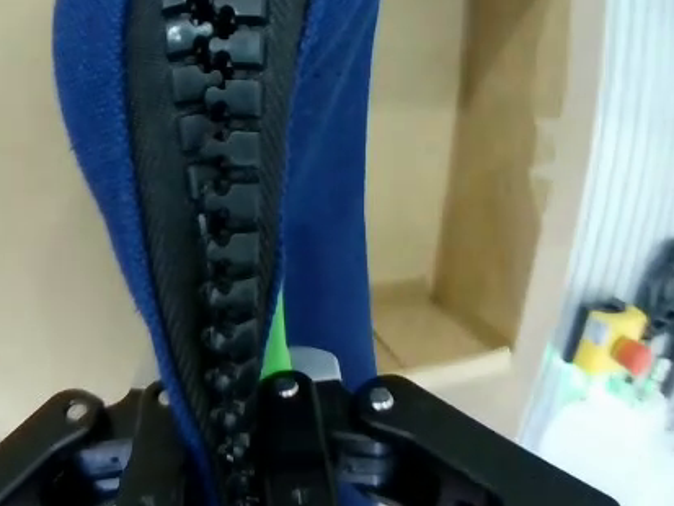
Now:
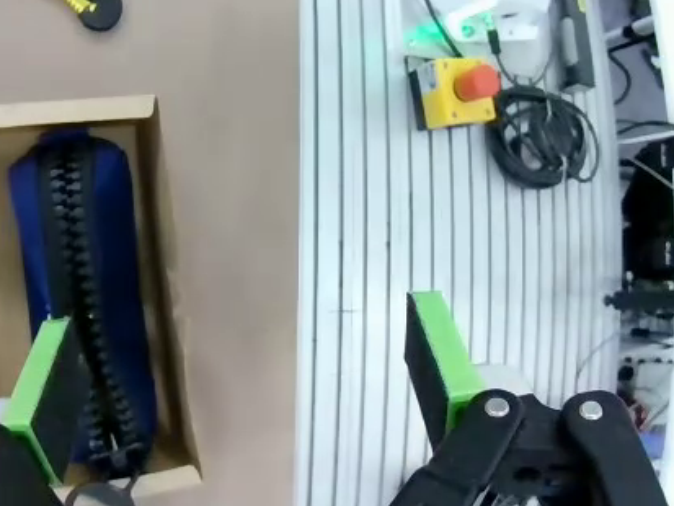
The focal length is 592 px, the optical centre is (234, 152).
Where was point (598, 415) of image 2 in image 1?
on the gripper
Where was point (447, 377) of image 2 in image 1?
on the gripper
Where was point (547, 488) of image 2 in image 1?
on the gripper
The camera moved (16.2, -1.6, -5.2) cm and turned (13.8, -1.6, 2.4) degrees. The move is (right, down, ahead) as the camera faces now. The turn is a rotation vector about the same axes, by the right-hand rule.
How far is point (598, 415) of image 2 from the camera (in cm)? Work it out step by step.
Same point in image 1: it moves with the camera, so can't triangulate
Estimated depth ≈ 8.5 cm
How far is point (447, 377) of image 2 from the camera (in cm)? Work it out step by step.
Same point in image 1: it moves with the camera, so can't triangulate
Estimated depth ≈ 10.4 cm
